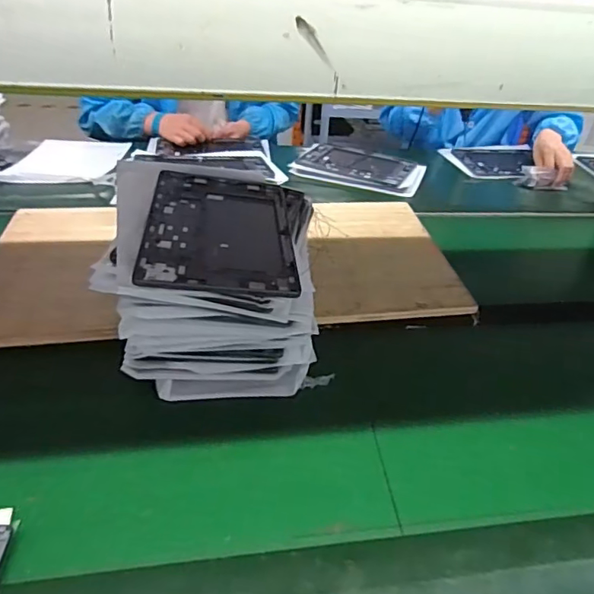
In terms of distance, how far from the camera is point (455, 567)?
47.9 centimetres

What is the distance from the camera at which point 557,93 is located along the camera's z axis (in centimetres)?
25.2

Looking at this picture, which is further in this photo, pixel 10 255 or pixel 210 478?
pixel 10 255

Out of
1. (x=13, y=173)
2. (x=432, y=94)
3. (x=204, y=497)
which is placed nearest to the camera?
(x=432, y=94)

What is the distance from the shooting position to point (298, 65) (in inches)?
8.93

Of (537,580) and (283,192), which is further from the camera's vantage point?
(283,192)

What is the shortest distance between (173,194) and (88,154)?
0.603 meters

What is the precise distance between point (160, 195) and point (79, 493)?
0.342 meters

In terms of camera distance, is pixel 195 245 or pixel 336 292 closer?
pixel 195 245

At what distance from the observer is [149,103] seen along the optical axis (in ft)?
4.301

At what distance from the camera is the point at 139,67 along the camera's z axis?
222mm

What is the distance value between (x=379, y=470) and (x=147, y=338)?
280 millimetres

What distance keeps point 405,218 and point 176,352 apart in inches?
22.02

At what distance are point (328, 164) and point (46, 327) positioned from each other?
712 millimetres

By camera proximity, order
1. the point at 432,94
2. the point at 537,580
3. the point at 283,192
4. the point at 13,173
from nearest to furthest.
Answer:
the point at 432,94, the point at 537,580, the point at 283,192, the point at 13,173

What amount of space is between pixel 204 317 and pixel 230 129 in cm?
86.9

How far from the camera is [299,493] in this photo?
22.03 inches

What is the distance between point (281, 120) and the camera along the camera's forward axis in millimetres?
1405

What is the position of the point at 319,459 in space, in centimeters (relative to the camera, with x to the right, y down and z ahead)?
(2.6, 17.5, 58.2)

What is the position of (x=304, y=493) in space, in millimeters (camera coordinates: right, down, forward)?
(9, 202, 559)

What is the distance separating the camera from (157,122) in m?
1.251

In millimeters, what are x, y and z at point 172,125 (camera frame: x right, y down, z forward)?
(-298, -414, 1229)

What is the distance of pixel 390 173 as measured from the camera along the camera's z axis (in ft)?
3.727
